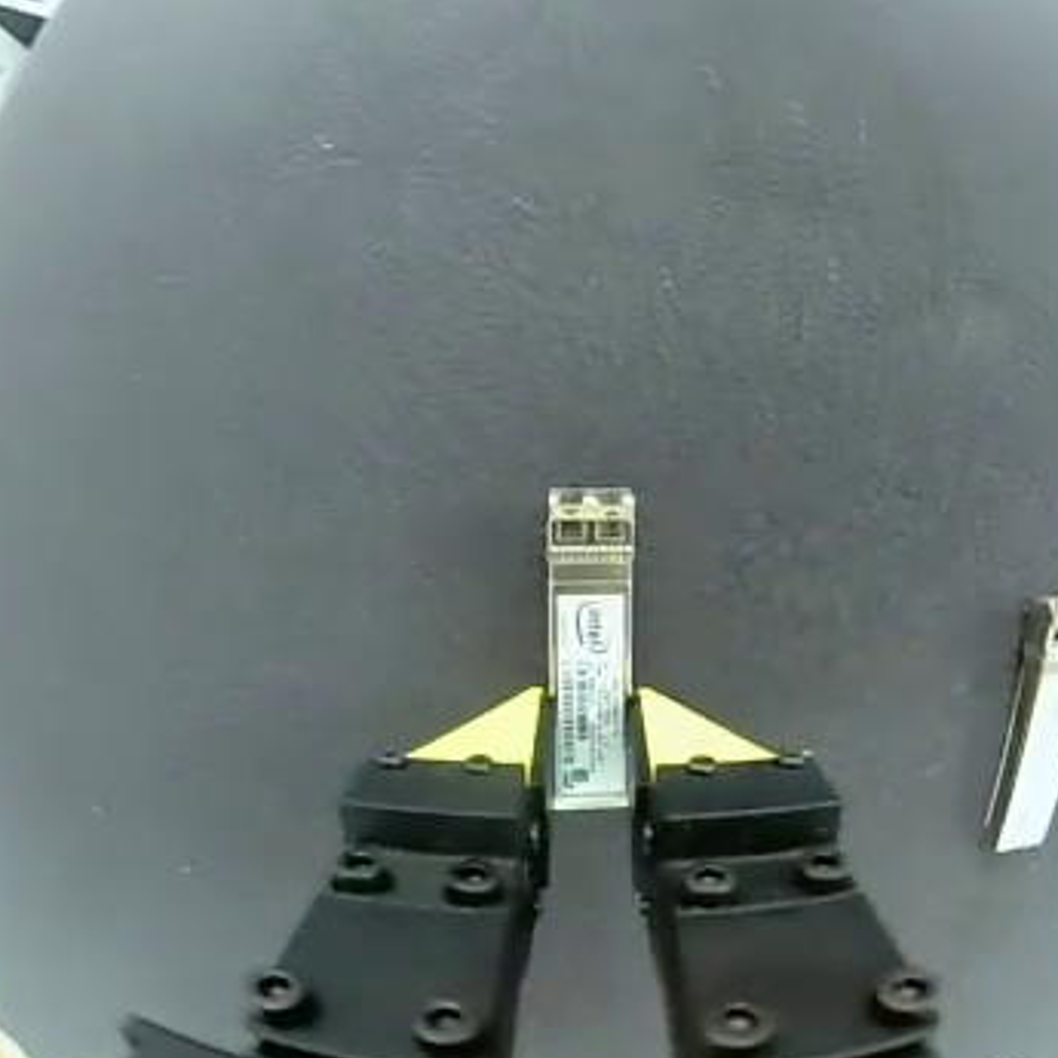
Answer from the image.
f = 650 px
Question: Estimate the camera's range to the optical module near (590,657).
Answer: ~10.9 cm

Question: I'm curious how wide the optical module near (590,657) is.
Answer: ~1.4 cm

